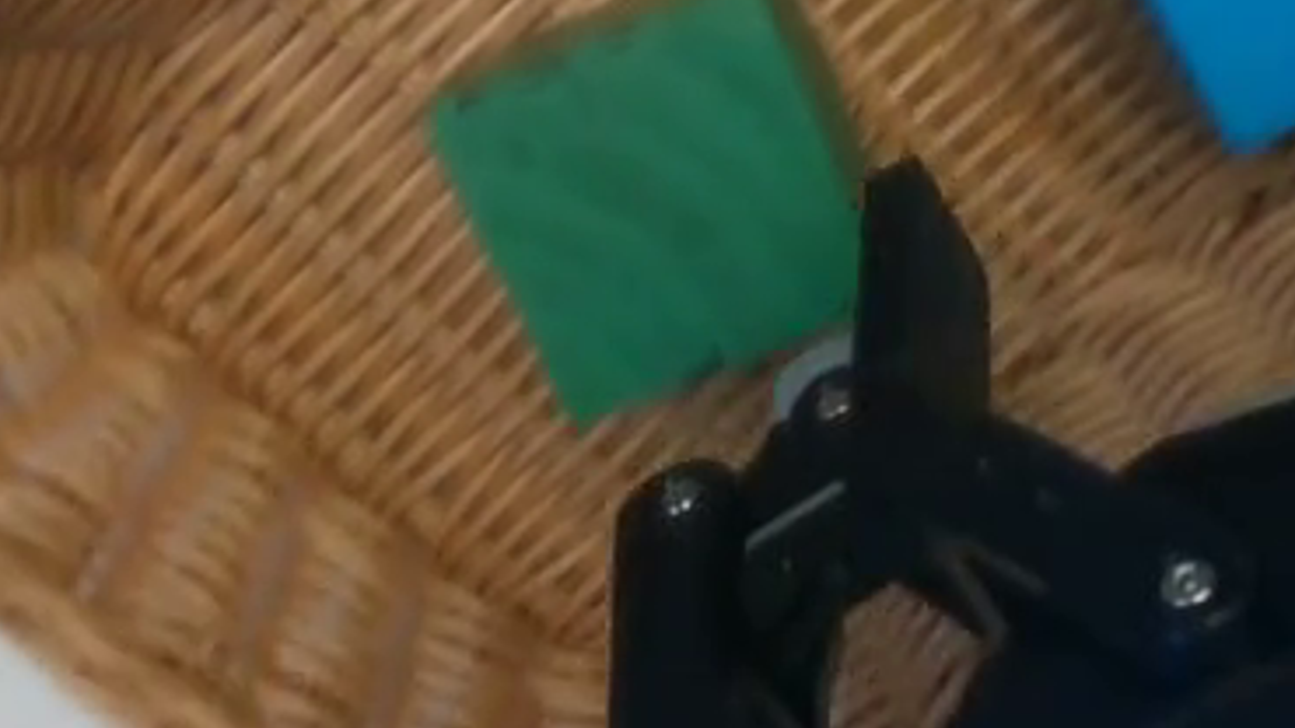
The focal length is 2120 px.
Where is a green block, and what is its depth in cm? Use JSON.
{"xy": [656, 166], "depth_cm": 28.3}
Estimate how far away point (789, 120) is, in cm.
28.1
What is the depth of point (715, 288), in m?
0.288
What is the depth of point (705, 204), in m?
0.284
